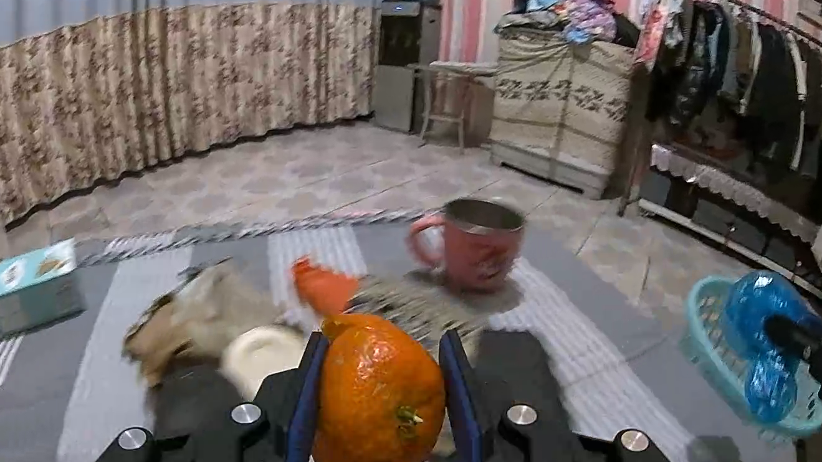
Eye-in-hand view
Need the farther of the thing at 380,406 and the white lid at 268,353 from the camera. white lid
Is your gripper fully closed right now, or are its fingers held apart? Its fingers are held apart, partly open around an orange fruit.
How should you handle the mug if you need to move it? I should grip it steadily by the handle or body and keep it upright in case there is something inside.
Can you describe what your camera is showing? My gripper is holding an orange fruit above a grey and white striped cloth with a mug and assorted items on it, in a room with patterned curtains, a tiled floor and a rack of hanging clothes.
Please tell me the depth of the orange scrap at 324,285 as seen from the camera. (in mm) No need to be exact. 329
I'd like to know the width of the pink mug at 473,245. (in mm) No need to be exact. 102
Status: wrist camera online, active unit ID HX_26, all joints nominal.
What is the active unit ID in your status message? The active unit ID is HX_26.
